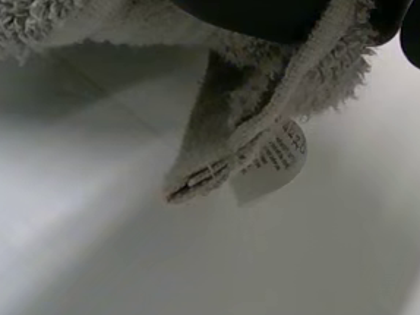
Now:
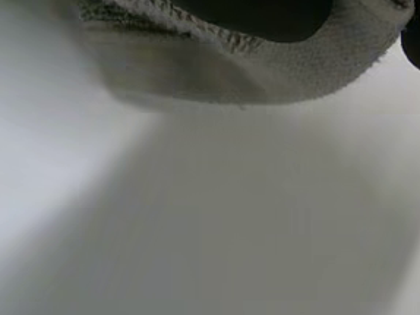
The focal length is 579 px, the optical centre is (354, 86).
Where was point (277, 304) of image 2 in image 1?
out of view
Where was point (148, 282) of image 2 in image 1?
out of view
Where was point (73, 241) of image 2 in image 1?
out of view
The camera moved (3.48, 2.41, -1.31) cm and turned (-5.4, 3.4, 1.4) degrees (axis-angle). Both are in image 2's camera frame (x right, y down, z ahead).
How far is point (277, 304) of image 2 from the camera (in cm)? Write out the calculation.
Match in image 1: out of view, so can't triangulate
Estimated depth ≈ 16.8 cm
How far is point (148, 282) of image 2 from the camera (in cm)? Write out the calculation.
Match in image 1: out of view, so can't triangulate
Estimated depth ≈ 15.2 cm
